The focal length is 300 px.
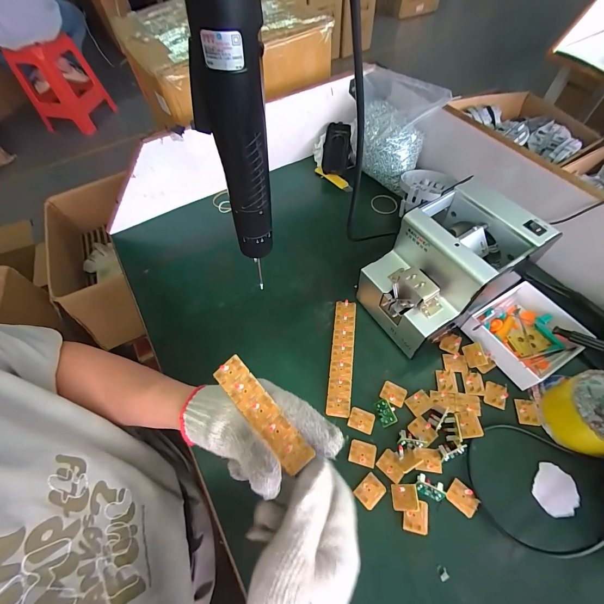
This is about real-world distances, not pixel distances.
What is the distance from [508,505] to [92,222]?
1227mm

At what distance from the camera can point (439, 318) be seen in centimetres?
36.5

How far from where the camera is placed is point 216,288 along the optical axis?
0.499m

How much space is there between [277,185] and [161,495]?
22.33 inches

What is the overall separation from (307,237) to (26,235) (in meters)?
1.444

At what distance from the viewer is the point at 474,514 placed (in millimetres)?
326

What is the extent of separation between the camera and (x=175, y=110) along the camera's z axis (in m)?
0.557

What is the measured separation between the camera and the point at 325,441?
26.5 cm

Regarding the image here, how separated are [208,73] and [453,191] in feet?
1.083

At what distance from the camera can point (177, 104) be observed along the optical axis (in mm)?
551

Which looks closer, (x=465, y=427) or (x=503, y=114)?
(x=465, y=427)

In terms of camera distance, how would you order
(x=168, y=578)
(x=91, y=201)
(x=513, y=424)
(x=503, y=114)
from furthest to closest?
(x=503, y=114), (x=91, y=201), (x=513, y=424), (x=168, y=578)

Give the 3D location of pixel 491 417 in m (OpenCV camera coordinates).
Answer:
(0.234, 0.143, 0.377)

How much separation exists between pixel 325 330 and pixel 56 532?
1.113 feet

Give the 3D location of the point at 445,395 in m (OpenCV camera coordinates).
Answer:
(0.184, 0.120, 0.391)

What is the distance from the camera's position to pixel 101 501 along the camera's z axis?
279mm

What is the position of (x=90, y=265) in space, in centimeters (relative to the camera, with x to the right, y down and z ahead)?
(-62.7, -10.9, 90.1)

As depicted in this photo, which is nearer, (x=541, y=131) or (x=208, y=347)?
(x=208, y=347)

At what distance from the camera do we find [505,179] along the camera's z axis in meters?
0.496

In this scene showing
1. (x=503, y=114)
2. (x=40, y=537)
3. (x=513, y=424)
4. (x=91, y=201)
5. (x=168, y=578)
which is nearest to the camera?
(x=40, y=537)

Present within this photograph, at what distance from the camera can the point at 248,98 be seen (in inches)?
7.04

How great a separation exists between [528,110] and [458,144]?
0.924 meters

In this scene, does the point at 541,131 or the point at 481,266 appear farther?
the point at 541,131
